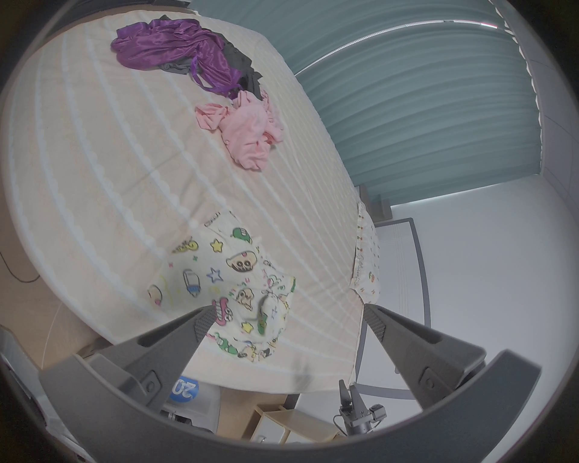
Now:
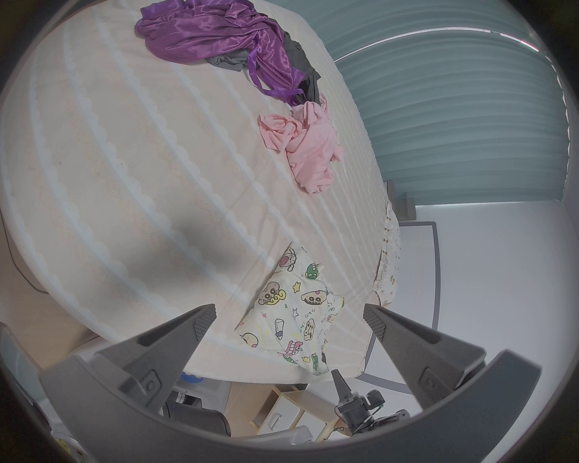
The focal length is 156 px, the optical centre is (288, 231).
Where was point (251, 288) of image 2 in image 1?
[168, 244]
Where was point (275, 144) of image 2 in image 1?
[208, 124]
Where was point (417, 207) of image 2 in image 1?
[392, 207]
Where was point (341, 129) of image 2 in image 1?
[295, 126]
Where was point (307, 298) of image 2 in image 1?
[234, 264]
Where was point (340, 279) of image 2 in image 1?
[297, 265]
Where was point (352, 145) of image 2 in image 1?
[308, 142]
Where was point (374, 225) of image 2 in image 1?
[342, 220]
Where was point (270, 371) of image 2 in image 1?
[202, 360]
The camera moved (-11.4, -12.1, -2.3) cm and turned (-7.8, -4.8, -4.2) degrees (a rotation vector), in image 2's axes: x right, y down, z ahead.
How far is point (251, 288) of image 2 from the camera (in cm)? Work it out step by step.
In image 1: (168, 244)
Lens distortion: too large to triangulate
Estimated depth ≈ 25.7 cm
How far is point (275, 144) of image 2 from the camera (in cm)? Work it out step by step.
In image 1: (208, 124)
Lens distortion: too large to triangulate
Estimated depth ≈ 29.4 cm
